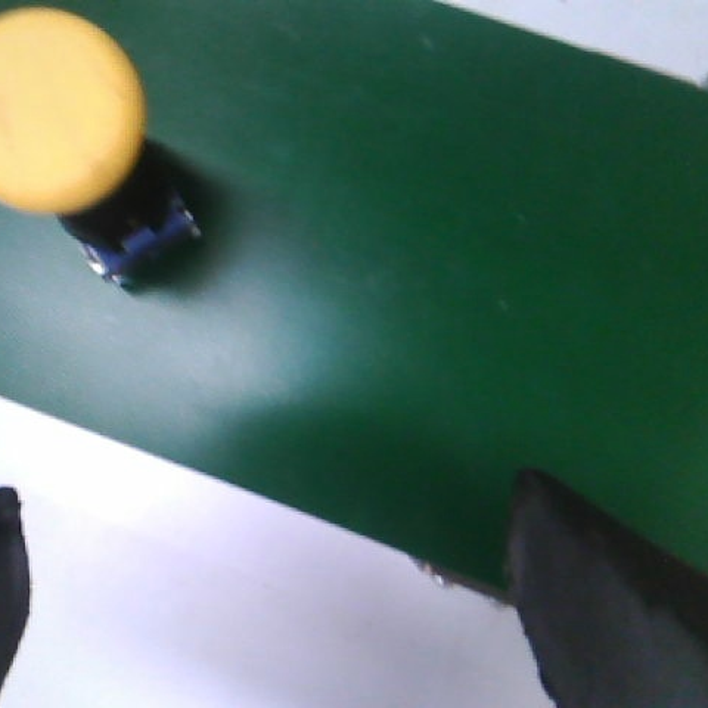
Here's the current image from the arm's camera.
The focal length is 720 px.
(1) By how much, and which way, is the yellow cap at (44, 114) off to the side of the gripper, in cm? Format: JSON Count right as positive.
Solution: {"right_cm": -3.6}
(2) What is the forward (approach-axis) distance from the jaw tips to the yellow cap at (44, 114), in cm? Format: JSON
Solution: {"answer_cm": 2.4}
